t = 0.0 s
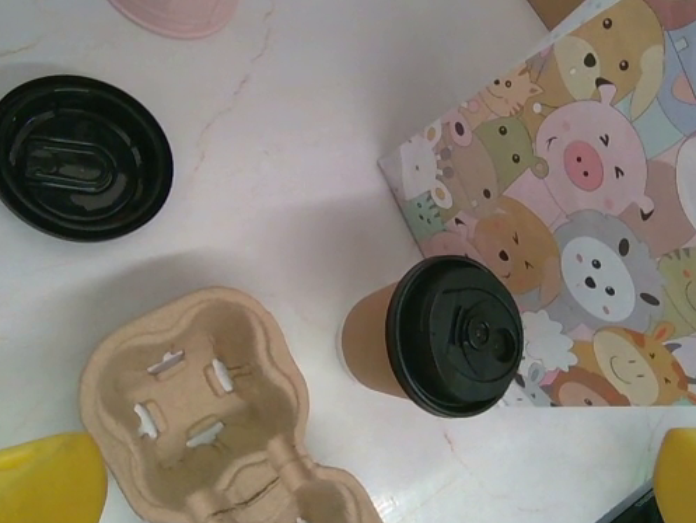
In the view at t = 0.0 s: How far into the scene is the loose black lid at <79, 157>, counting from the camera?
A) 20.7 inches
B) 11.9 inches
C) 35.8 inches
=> B) 11.9 inches
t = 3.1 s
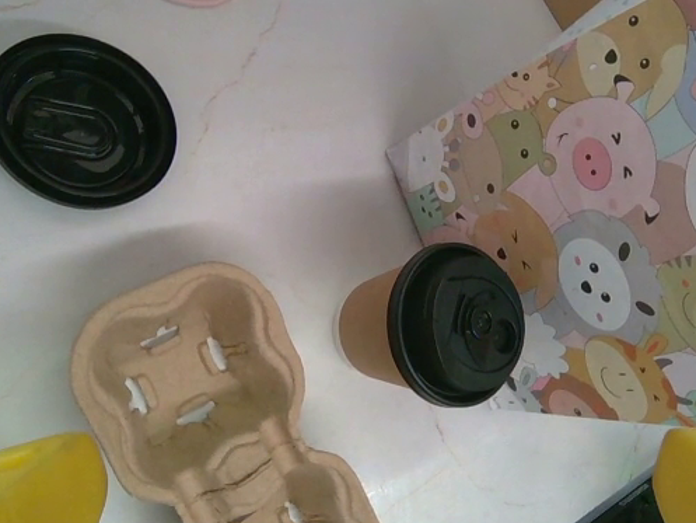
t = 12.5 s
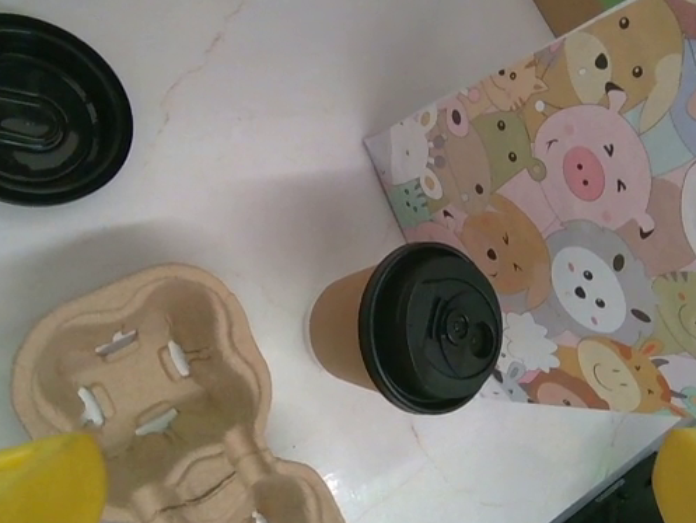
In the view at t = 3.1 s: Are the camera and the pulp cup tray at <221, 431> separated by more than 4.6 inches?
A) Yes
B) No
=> A) Yes
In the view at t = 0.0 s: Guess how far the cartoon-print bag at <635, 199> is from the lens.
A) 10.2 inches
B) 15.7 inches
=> A) 10.2 inches
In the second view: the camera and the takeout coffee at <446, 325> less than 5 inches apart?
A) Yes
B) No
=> B) No
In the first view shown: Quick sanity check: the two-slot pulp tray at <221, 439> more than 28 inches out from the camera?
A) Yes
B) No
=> B) No
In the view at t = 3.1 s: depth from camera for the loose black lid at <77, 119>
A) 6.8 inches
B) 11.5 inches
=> B) 11.5 inches
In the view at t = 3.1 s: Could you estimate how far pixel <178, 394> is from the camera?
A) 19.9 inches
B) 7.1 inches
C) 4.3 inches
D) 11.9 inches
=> D) 11.9 inches
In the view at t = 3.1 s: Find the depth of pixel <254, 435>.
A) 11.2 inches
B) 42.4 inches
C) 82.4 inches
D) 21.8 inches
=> A) 11.2 inches
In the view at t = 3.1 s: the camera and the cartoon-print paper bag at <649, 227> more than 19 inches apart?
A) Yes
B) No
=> B) No
